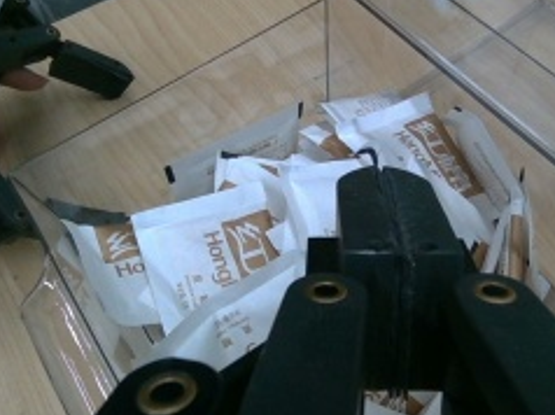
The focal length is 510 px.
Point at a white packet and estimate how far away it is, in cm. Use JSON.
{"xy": [204, 241], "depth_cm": 18.3}
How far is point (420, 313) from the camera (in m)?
0.08
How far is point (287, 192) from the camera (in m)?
0.19
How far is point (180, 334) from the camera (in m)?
0.15
